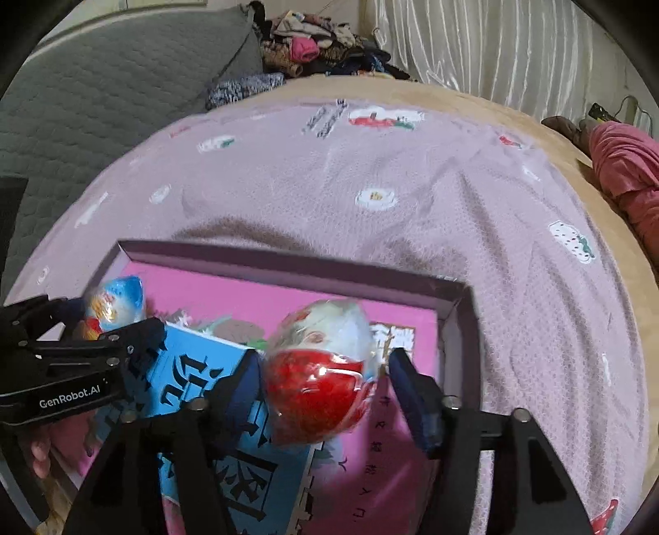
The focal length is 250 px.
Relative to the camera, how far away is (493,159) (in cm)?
27.7

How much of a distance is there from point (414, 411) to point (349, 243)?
134 mm

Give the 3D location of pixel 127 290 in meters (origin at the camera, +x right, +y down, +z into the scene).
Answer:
(-0.140, 0.002, 0.136)

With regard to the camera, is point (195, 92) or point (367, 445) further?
point (195, 92)

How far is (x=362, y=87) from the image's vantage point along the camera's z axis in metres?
0.675

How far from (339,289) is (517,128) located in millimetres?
807

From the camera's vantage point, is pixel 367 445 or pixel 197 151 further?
pixel 197 151

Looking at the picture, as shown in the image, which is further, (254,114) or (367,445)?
(254,114)

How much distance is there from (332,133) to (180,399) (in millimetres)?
376

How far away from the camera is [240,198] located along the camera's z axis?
0.230 meters

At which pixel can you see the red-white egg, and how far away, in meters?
[319, 371], 0.088 meters

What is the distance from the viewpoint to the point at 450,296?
0.140 m

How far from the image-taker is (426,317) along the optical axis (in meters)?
0.149

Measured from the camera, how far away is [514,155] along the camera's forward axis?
0.299 m

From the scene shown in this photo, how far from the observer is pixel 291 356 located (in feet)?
0.304

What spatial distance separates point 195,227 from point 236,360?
5.47 inches

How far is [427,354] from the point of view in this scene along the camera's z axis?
0.447ft

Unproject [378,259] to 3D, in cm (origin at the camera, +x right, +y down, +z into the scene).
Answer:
(3.6, -2.0, 17.5)
